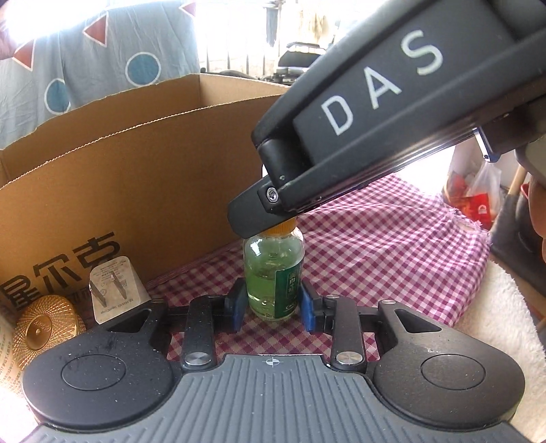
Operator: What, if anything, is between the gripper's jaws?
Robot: A small green bottle with an orange top is between the jaws.
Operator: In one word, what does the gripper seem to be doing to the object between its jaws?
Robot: Grasping
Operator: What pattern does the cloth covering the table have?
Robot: It has a small pink and dark checked pattern.
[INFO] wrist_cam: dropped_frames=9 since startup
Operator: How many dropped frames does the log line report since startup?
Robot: 9 frames
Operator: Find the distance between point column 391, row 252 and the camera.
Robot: ~20.0 cm
